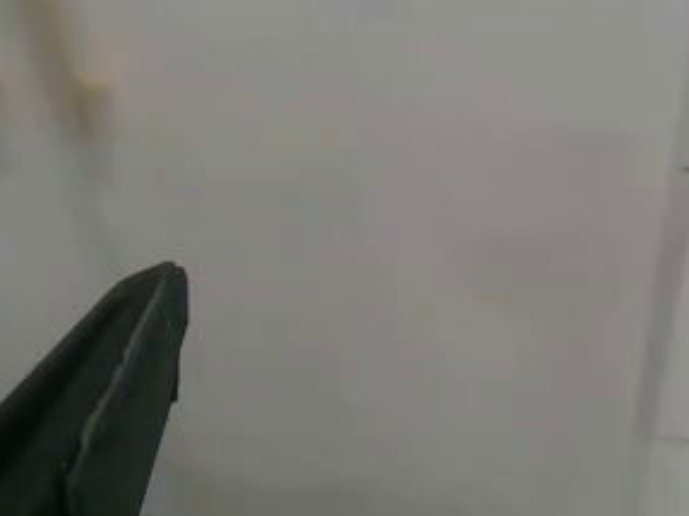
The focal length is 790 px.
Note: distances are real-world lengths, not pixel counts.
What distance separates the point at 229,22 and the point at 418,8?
101mm

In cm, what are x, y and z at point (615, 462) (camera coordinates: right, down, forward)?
(19.0, 14.2, 52.2)

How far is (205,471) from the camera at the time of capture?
671 mm

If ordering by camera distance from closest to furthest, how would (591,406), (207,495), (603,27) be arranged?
(603,27) < (591,406) < (207,495)

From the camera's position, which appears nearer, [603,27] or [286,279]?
[603,27]

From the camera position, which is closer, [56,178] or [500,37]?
[500,37]

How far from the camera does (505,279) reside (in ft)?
1.51

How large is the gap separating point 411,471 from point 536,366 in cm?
15.6

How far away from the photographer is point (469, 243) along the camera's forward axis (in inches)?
17.86

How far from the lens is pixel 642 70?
36.7cm

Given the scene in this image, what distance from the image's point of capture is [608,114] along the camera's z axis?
0.38 meters

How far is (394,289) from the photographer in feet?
1.61

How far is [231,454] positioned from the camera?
646 millimetres

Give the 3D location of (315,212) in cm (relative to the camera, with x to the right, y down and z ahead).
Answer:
(-1.5, -2.6, 47.4)

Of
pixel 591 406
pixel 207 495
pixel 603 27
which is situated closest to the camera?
pixel 603 27

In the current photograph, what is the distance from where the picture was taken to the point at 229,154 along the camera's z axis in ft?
1.54

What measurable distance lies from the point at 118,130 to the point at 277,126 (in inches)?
3.97

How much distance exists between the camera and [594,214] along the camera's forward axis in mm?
419

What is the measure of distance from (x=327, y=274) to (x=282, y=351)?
0.08 metres

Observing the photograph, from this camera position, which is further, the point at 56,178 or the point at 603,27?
the point at 56,178

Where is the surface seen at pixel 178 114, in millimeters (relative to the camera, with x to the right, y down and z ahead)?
(-91, -81, 463)

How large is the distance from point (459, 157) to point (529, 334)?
128mm

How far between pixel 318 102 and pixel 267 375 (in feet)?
0.74
